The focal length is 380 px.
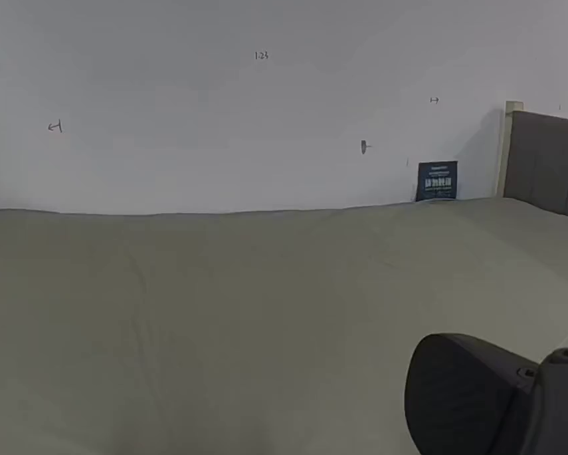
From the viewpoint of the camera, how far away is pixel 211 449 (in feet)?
1.24

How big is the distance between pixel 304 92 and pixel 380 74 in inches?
10.44

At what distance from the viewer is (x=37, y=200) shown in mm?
1020

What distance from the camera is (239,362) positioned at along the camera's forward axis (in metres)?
0.52

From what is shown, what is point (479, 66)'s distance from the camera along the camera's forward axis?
1.19 m

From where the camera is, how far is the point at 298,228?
39.50 inches

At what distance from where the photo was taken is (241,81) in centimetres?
103.1

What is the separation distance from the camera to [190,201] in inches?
44.28

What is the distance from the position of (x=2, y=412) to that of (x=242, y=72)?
0.99 meters

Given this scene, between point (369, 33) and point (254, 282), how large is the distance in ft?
2.76

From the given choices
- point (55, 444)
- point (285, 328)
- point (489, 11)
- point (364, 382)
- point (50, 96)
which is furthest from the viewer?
point (489, 11)

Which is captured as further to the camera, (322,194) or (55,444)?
(322,194)

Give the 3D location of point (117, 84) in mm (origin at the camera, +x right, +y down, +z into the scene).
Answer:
(-473, -407, 953)

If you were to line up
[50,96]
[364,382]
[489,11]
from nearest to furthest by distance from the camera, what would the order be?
[364,382] → [50,96] → [489,11]

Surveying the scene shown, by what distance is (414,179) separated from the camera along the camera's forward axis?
1.27 m

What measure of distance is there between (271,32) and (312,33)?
128mm

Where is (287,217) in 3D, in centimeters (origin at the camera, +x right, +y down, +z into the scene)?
(1.0, -2.9, 108.7)

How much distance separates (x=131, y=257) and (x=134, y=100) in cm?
48.5

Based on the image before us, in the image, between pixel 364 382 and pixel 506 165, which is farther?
pixel 506 165

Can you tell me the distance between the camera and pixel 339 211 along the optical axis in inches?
44.61

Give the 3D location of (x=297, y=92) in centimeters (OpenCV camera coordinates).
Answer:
(4.9, -39.9, 107.9)

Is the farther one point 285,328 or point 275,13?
point 275,13

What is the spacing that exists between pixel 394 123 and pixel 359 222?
1.232 ft
